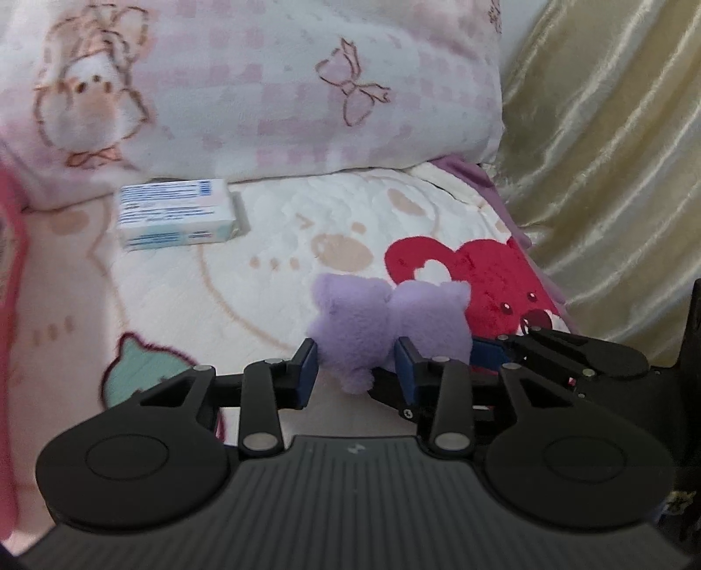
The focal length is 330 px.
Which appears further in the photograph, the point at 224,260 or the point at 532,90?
the point at 532,90

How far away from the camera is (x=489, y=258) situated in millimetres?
302

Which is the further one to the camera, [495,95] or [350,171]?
[495,95]

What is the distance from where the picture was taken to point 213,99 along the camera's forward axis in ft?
0.639

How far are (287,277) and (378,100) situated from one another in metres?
0.171

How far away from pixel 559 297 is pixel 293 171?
315mm

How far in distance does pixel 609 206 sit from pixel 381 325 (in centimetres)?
56.0

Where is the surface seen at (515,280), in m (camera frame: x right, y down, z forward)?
(0.159, 0.010, 0.296)

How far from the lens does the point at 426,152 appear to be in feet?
1.077

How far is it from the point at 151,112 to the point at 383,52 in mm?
194

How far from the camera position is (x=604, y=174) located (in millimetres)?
486

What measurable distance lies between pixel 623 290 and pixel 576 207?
19.8 centimetres

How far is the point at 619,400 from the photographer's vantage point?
0.107 m

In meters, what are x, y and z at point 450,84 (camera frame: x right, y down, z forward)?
(0.097, -0.188, 0.282)

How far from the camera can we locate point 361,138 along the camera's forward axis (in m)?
0.276

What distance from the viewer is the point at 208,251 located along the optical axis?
0.201 metres

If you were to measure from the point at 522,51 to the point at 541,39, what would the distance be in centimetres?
5.6

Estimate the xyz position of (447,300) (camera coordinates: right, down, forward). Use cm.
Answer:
(5.2, 1.7, 17.7)

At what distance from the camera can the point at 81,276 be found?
0.152 meters

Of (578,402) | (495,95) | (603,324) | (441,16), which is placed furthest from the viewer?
(603,324)

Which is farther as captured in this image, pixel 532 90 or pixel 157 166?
pixel 532 90

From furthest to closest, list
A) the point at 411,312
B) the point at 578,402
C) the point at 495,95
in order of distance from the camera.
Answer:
the point at 495,95
the point at 411,312
the point at 578,402

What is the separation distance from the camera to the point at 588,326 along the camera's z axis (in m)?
0.497
